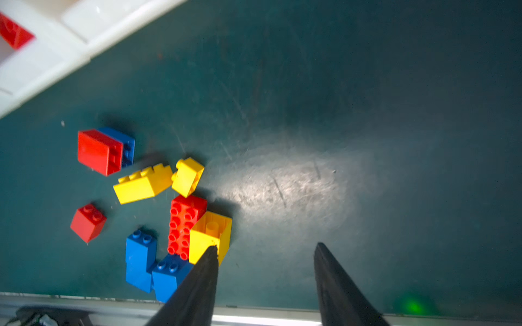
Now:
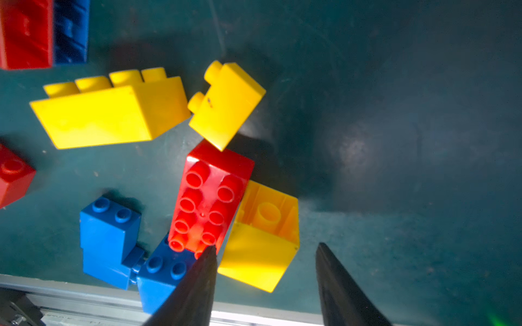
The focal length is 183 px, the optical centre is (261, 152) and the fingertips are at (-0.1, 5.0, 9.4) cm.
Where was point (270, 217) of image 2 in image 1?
[211, 228]
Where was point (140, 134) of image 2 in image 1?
[150, 194]
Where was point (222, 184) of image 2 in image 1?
[186, 212]
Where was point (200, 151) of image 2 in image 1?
[177, 198]
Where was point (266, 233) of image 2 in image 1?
[210, 237]
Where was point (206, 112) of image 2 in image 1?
[177, 180]
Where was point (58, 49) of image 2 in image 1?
[123, 162]
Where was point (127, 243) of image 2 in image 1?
[149, 257]
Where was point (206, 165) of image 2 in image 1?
[179, 204]
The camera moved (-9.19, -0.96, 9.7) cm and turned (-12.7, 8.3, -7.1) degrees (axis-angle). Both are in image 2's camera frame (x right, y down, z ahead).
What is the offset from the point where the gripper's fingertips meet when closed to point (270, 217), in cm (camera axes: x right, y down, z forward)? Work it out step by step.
Same point in image 1: (211, 228)
Lens distortion: small
Corrected for the turn = (211, 228) rotated by (12.7, -8.3, 7.1) degrees = (179, 178)
Parallax in x = 179 - 270 = -91 px
Pixels from centre = 179 - 261 = -82 px
Depth = (focal length × move right - pixels from centre × move ahead) / parallax = (183 × (-9.19) - (-82) × 9.7) / (-91) = (-1681.77 - (-795.4)) / (-91) = -886.37 / (-91) = 9.7 cm
Right of the camera ≈ 0.5 cm
Down from the camera ≈ 3.2 cm
Offset = (right, down, depth) - fingertips = (0.5, 3.2, 9.7) - (-0.1, 5.0, 9.4) = (0.6, -1.8, 0.3) cm
Is that point where the fingertips would close? maybe
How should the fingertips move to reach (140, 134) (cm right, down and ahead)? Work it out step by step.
Same point in image 1: (150, 194)
Lens distortion: small
Corrected for the turn = (150, 194) rotated by (12.7, -8.3, 7.1) degrees = (110, 138)
Parallax in x = 110 - 140 = -30 px
Pixels from centre = 110 - 261 = -151 px
Depth = (focal length × move right - pixels from centre × move ahead) / parallax = (183 × (-9.19) - (-151) × 9.7) / (-30) = (-1681.77 - (-1464.7)) / (-30) = -217.07 / (-30) = 7.2 cm
Right of the camera = (x - centre x) × depth / focal length = (140 - 261) × 7.2 / 183 = -4.8 cm
Down from the camera = (y - centre y) × depth / focal length = (134 - 152) × 7.2 / 183 = -0.7 cm
Offset = (right, down, depth) - fingertips = (-4.8, -0.7, 7.2) - (-0.1, 5.0, 9.4) = (-4.7, -5.7, -2.2) cm
Is that point where the fingertips would close? no
